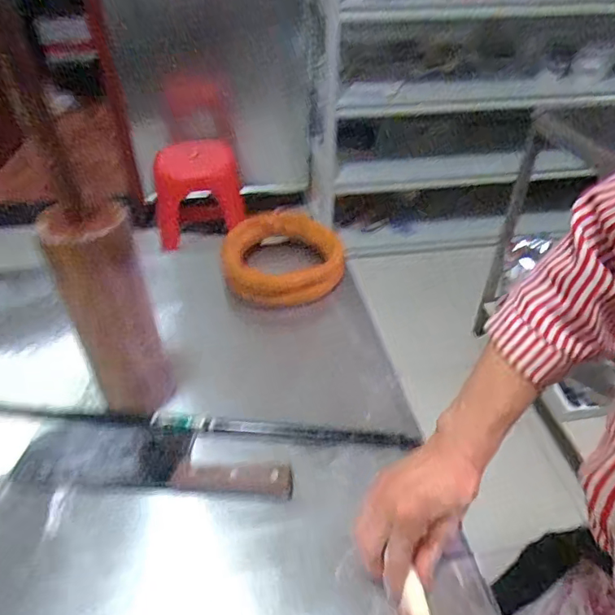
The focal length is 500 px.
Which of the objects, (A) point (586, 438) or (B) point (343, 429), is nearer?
(B) point (343, 429)

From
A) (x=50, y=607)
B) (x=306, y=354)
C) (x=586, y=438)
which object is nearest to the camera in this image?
(x=50, y=607)

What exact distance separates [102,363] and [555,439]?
701 millimetres

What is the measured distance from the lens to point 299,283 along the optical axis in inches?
28.24

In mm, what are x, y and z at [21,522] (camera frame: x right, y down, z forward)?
(-276, 208, 481)

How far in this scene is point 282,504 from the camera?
0.49 m

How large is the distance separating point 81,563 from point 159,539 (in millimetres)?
70

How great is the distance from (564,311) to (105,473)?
46.0cm

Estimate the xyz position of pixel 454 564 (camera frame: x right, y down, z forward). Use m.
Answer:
(0.131, 0.228, 0.443)

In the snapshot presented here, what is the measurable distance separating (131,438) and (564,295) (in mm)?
447

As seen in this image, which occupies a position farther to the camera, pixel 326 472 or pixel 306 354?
pixel 306 354

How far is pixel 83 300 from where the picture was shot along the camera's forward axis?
454 mm

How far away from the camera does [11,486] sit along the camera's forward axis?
0.51 m

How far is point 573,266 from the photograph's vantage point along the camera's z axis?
37.7cm

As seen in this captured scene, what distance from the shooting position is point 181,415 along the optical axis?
1.810ft

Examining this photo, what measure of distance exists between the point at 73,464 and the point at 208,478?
14.8cm

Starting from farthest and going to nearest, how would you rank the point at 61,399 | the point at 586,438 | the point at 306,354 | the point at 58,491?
the point at 586,438 → the point at 306,354 → the point at 61,399 → the point at 58,491

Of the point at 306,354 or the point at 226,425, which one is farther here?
the point at 306,354

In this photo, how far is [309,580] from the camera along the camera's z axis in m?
0.44

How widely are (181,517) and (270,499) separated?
87 mm

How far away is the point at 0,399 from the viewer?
590 millimetres

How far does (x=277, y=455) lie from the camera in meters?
0.53

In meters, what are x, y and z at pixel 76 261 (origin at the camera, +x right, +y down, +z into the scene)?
(-0.199, -0.040, 0.428)
